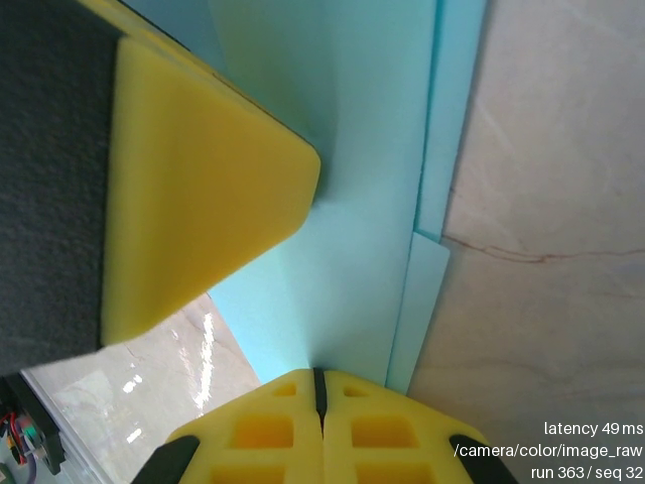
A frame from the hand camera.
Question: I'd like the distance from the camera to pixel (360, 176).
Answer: The camera is 2.7 in from pixel (360, 176).

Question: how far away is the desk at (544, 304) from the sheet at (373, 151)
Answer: That's roughly 1.4 in.

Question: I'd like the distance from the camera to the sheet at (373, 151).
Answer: The depth is 2.6 in.

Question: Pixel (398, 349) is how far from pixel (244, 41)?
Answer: Somewhere around 2.6 in.

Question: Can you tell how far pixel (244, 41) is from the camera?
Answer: 3.0 in from the camera.

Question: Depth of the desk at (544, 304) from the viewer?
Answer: I'd estimate 2.3 in.

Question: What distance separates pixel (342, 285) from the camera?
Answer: Roughly 3.2 in.

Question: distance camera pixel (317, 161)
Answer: Estimated at 2.7 in.

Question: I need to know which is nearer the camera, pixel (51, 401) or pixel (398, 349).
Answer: Pixel (398, 349) is nearer.

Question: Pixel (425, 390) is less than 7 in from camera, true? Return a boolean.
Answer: True

